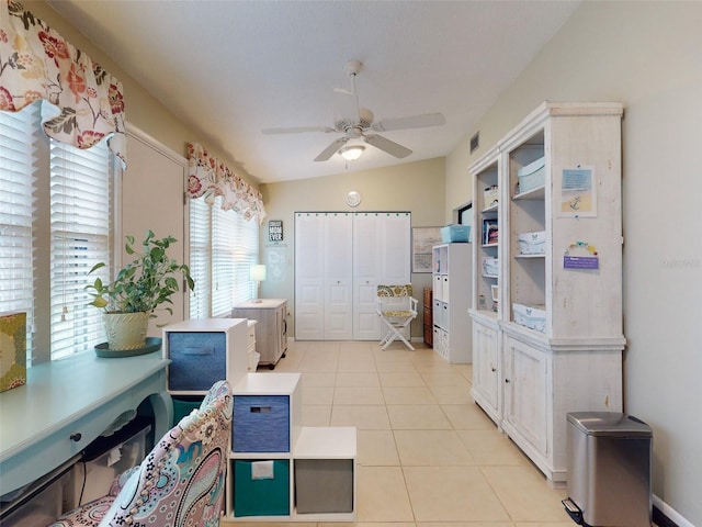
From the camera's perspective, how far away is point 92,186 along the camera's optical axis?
6.24 feet

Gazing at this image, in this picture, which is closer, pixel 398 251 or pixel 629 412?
pixel 629 412

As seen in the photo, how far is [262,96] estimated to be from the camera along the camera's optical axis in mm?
2617

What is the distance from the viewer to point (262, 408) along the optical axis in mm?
1649

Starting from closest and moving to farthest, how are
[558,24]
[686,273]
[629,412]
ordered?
1. [686,273]
2. [629,412]
3. [558,24]

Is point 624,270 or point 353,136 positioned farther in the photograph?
point 353,136

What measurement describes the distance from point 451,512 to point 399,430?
81cm

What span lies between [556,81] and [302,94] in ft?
6.23

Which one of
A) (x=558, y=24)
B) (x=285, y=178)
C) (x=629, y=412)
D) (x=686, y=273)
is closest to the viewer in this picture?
(x=686, y=273)

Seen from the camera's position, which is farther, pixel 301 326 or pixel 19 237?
pixel 301 326

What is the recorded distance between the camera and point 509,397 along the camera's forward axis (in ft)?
7.37

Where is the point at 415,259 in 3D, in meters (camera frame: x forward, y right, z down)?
(5.21, 1.02, -0.06)

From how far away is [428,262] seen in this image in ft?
17.1

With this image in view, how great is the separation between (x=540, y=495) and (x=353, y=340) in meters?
3.59

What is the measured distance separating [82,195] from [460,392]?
3303 mm

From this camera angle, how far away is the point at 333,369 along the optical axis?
3859mm

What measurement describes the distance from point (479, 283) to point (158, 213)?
106 inches

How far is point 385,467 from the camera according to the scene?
2012 mm

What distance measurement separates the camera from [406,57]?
2.35 metres

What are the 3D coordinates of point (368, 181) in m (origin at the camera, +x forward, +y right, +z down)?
(5.25, 0.27, -1.31)

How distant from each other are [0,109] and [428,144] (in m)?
4.12

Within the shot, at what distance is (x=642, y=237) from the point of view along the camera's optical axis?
5.50ft

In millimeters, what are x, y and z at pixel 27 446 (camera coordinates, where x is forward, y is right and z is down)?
(909, -893, 505)
